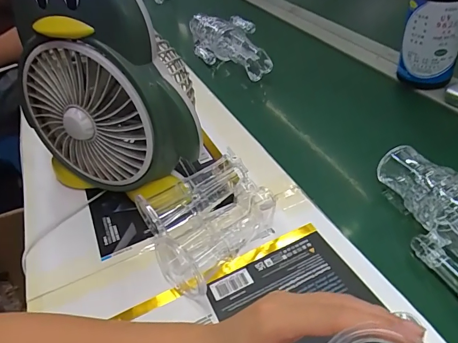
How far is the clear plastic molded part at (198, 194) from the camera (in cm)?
45.2
